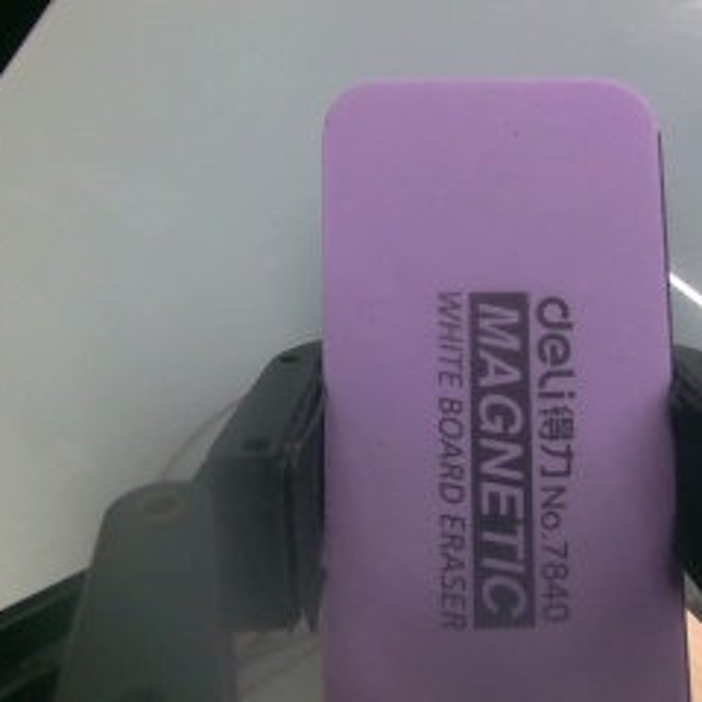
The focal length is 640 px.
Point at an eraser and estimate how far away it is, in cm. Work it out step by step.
Position in the image: (501, 592)
Opposite edges: (329, 391), (665, 391)
Size in the image = 665 - 329 = 336 px
Real size ≈ 4.6 cm
Depth = focal length × real size / size in the image = 640 × 4.6 / 336 = 8.8 cm
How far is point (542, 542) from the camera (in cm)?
8.5
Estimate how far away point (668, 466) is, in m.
0.09
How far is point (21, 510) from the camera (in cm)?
16.3
